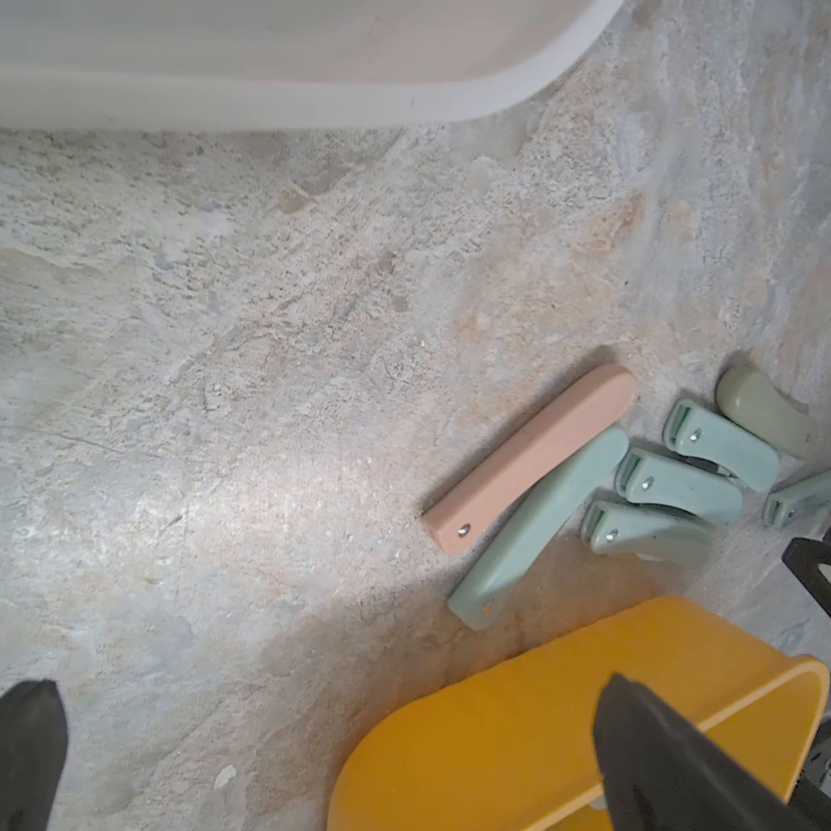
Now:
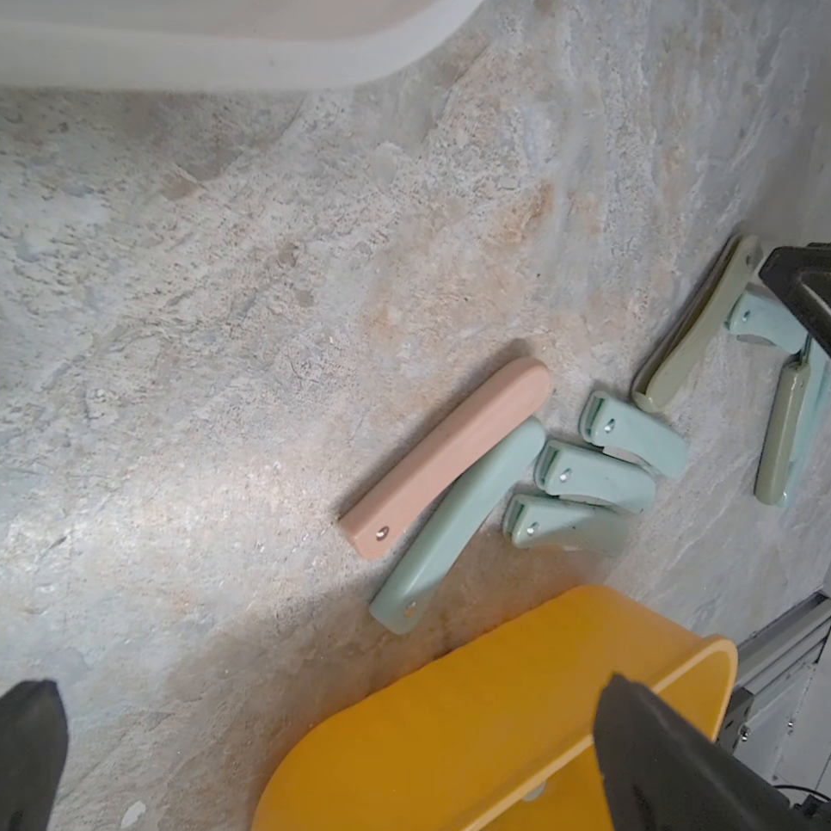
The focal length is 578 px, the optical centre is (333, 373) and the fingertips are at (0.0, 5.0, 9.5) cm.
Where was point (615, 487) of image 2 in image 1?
[699, 498]
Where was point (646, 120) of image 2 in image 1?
[744, 127]
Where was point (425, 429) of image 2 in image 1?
[508, 431]
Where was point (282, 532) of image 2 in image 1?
[369, 524]
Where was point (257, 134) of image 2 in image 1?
[364, 152]
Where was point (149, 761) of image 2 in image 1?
[241, 729]
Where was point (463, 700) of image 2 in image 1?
[533, 701]
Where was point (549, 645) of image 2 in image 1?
[622, 653]
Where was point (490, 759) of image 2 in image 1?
[565, 757]
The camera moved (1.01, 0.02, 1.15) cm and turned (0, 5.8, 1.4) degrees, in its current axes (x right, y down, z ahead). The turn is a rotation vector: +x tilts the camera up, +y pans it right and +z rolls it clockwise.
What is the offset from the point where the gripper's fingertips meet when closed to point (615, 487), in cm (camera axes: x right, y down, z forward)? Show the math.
Match in image 1: (699, 498)
Lens distortion: small
Corrected for the turn = (699, 498) rotated by (0, -5.8, -1.4) degrees = (624, 483)
Shift in x = 624 - 615 = 9 px, too small to triangulate
Estimated depth ≈ 27.8 cm
Right of the camera ≈ 13.6 cm
Down from the camera ≈ 5.1 cm
Offset = (right, down, depth) - fingertips = (13.6, 5.1, 27.8) - (0.0, 5.0, 9.5) = (13.6, 0.1, 18.3) cm
Would closing now pinch that exact spot? no
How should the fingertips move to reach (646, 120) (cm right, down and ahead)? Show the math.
Match in image 1: (744, 127)
Lens distortion: small, but non-square pixels can throw off triangulation
Estimated depth ≈ 22.4 cm
Right of the camera ≈ 12.2 cm
Down from the camera ≈ -9.2 cm
Offset = (right, down, depth) - fingertips = (12.2, -9.2, 22.4) - (0.0, 5.0, 9.5) = (12.2, -14.2, 12.9) cm
Would closing now pinch that exact spot? no
